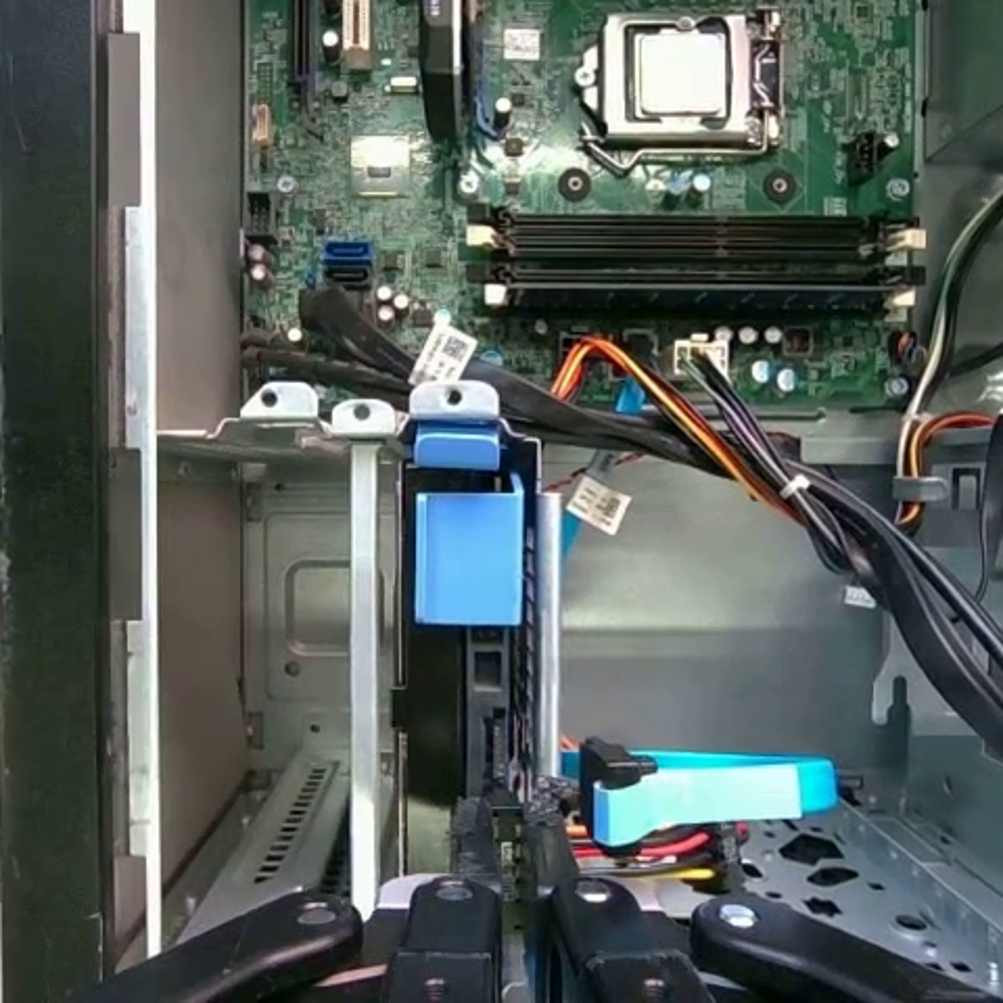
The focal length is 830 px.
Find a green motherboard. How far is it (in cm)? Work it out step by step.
Location: (347, 166)
Edges: (249, 203), (912, 203)
Span in the image = 912 - 249 = 663 px
Physical span ~ 24.1 cm
Distance = focal length * physical span / span in the image = 830 * 24.1 / 663 = 30.2 cm
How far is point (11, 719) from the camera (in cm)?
14.6
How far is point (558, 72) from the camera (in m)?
0.30
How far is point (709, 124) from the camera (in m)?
0.30
